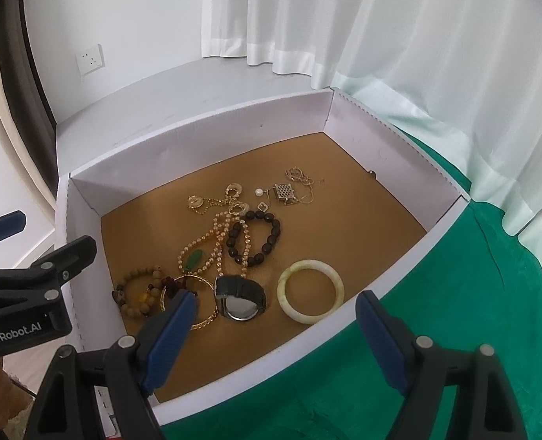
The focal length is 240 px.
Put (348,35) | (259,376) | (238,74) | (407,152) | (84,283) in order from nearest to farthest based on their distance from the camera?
(259,376), (84,283), (407,152), (348,35), (238,74)

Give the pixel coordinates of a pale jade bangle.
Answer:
[311,291]

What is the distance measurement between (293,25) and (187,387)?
82.1 cm

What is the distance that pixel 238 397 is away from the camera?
19.7 cm

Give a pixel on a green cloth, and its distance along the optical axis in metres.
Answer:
[455, 327], 0.239 metres

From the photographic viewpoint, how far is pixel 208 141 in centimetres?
35.6

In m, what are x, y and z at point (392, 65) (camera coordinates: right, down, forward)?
(0.277, -0.357, 0.417)

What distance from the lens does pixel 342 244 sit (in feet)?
0.99

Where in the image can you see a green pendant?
(200,252)

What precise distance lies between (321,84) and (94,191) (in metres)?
0.61

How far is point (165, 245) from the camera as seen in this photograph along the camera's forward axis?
0.965ft

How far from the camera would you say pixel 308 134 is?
17.11 inches

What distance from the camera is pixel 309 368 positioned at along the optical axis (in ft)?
0.71

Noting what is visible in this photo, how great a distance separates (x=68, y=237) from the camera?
0.21 meters

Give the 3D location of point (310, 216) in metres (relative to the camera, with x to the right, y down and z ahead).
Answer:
(0.053, -0.005, 0.327)

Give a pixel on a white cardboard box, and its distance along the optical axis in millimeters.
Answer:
(392, 268), 191 millimeters

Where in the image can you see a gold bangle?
(204,317)

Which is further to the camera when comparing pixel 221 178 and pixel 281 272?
pixel 221 178

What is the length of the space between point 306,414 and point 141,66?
3.380ft

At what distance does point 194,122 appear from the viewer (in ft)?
1.06

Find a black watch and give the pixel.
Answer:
(239, 297)

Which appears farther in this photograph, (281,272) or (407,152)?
(407,152)

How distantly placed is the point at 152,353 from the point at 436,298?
0.34m
